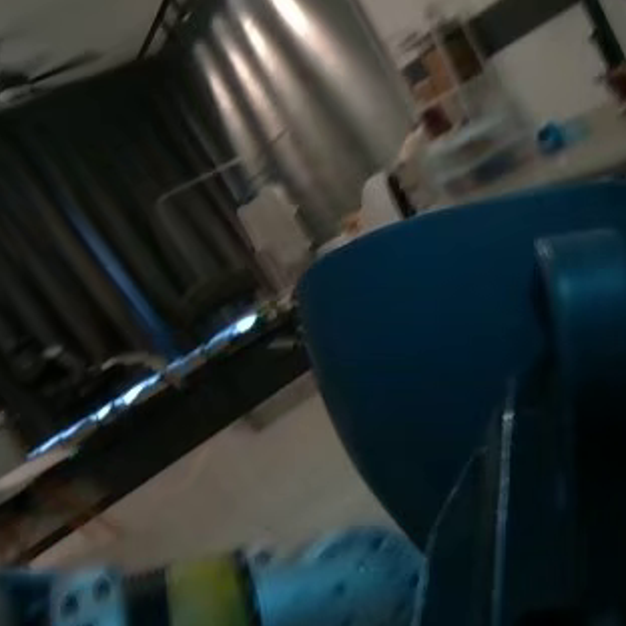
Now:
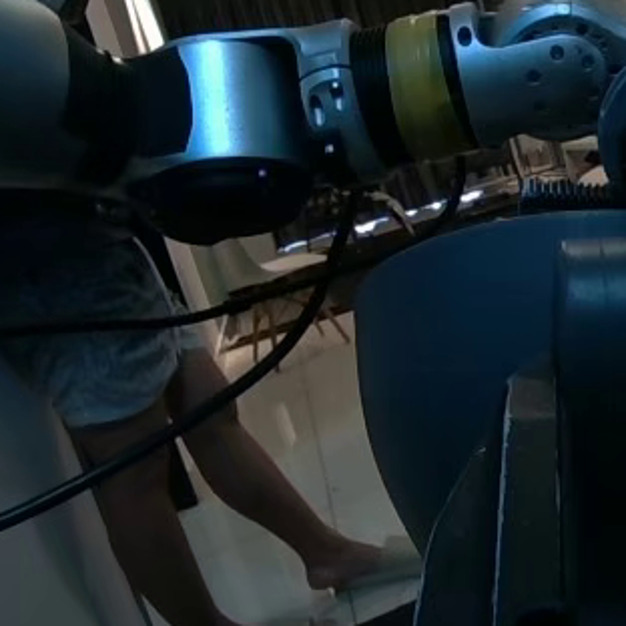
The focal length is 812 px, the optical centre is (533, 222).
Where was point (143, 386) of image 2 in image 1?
out of view
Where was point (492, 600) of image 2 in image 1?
on the gripper
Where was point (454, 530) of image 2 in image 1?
on the gripper
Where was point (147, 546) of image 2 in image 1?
out of view
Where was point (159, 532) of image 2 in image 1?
out of view
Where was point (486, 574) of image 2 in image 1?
on the gripper
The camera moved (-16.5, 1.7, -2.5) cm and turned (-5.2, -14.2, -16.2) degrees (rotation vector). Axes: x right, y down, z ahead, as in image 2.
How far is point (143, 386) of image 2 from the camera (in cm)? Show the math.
Match in image 1: out of view, so can't triangulate
Estimated depth ≈ 106.7 cm
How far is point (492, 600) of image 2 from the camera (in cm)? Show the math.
Match in image 1: it moves with the camera, so can't triangulate
Estimated depth ≈ 6.8 cm
